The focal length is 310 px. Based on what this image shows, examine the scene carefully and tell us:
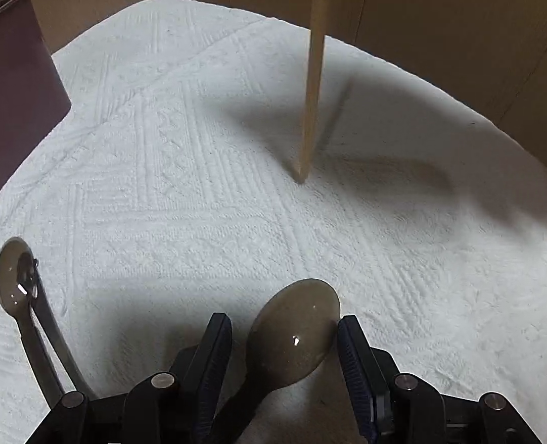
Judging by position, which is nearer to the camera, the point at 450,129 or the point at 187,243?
the point at 187,243

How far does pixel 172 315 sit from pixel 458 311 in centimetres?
12.2

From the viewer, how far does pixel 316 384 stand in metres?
0.104

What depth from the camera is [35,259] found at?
0.126 m

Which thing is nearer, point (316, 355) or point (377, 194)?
point (316, 355)

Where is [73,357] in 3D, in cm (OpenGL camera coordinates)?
(-8.8, -5.8, -10.6)

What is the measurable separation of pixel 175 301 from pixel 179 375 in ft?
0.146

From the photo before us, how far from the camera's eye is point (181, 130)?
0.164 meters

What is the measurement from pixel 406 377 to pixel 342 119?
0.140 meters

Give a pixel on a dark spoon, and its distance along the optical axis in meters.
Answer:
(293, 333), 0.103 meters

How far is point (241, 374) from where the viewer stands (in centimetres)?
10.7

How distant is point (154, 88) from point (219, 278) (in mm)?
140

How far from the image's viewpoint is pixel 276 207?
0.140 m

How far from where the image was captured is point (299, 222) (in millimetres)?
137

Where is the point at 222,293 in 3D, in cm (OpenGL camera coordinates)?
(-2.1, -2.9, -12.2)

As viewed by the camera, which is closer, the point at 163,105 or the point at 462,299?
the point at 462,299

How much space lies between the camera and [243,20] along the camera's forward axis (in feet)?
0.747

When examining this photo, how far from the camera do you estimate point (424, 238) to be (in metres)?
0.133
